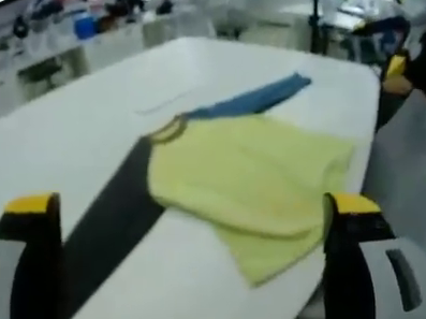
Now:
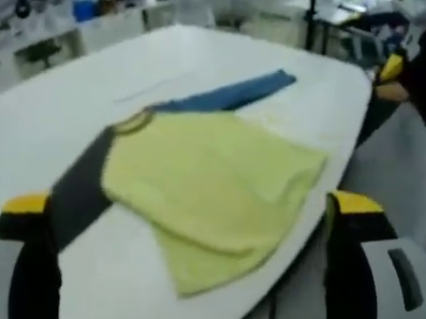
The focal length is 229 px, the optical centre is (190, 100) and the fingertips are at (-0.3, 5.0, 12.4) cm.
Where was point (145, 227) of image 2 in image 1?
[204, 226]
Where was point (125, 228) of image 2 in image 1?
[184, 230]
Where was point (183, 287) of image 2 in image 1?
[253, 276]
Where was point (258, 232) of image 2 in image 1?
[309, 215]
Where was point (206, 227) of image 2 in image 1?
[262, 217]
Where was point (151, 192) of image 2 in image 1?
[202, 194]
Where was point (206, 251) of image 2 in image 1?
[266, 239]
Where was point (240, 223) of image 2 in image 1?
[291, 210]
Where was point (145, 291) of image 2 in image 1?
[216, 287]
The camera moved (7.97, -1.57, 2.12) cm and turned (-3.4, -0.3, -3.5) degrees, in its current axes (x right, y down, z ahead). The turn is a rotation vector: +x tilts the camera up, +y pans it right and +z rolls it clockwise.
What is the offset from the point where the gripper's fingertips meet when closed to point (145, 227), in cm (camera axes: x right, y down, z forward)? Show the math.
Match in image 1: (204, 226)
Lens distortion: too large to triangulate
Depth by eye ≈ 30.4 cm
Right of the camera ≈ -6.8 cm
Down from the camera ≈ 19.3 cm
From the fingertips = (right, down, depth) - fingertips = (-6.8, 19.3, 30.4) - (-0.3, 5.0, 12.4) = (-6.5, 14.3, 18.0) cm
Between the fingers? no
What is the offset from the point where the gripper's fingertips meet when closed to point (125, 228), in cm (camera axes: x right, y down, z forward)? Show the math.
Match in image 1: (184, 230)
Lens distortion: too large to triangulate
Depth by eye ≈ 30.3 cm
Right of the camera ≈ -10.1 cm
Down from the camera ≈ 19.8 cm
From the fingertips = (right, down, depth) - fingertips = (-10.1, 19.8, 30.3) - (-0.3, 5.0, 12.4) = (-9.8, 14.8, 17.9) cm
Between the fingers? no
